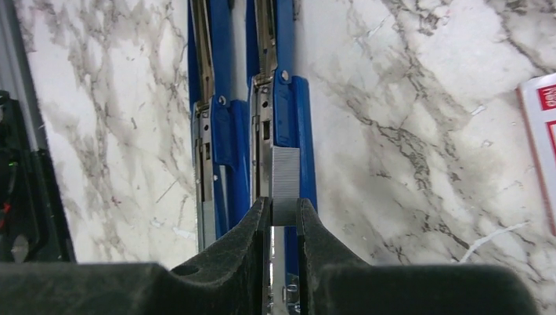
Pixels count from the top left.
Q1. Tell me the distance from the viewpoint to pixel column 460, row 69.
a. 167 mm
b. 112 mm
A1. a

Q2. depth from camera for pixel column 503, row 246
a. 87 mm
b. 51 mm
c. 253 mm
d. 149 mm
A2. d

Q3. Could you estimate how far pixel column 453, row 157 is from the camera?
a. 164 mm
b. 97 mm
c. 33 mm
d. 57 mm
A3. a

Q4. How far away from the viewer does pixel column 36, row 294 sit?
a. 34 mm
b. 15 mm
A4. a

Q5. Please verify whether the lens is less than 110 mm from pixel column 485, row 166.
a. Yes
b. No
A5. b

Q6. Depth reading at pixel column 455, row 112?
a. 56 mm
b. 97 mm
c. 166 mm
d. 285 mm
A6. c

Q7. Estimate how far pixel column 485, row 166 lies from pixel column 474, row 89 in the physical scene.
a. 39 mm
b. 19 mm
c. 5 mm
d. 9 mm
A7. a

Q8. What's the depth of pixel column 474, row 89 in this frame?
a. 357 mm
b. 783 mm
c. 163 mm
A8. c

